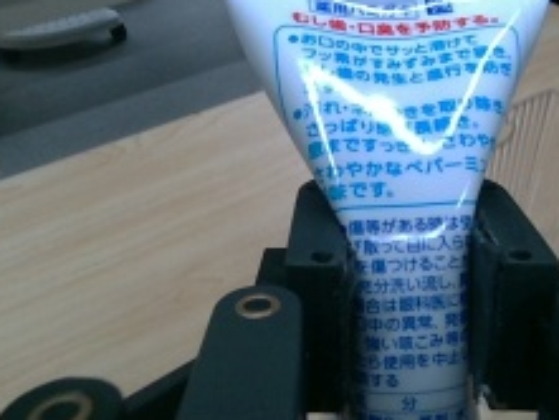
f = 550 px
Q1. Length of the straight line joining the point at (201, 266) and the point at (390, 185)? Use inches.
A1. 11.7 in

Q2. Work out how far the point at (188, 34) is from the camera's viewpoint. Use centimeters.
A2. 190.0 cm

